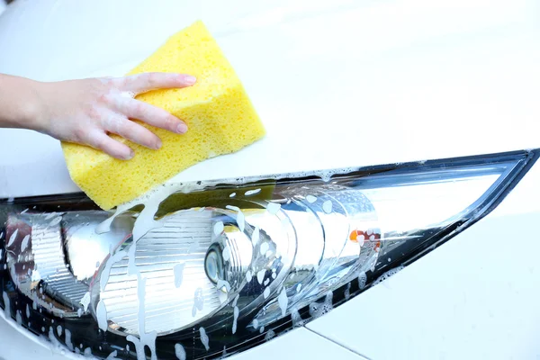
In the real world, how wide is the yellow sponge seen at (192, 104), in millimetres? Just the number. 117
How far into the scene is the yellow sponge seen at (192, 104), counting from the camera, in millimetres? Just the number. 768
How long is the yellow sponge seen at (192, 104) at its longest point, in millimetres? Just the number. 195
